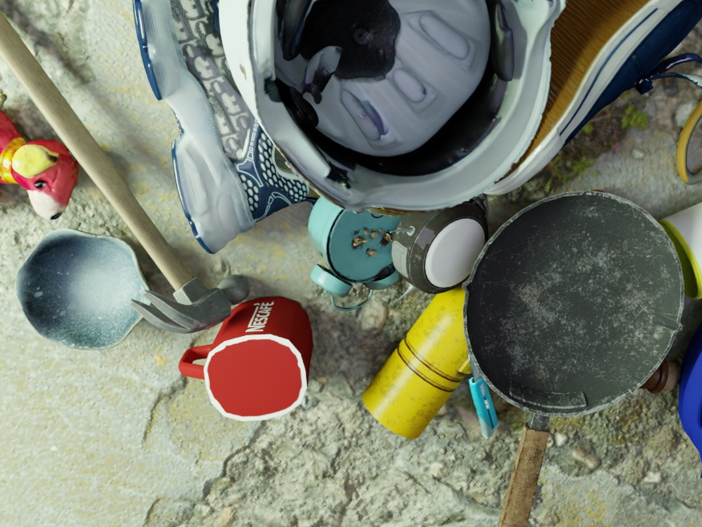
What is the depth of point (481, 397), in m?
0.695
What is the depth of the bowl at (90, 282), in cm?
65.0
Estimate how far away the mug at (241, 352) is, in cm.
66.3
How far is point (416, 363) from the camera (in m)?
0.663
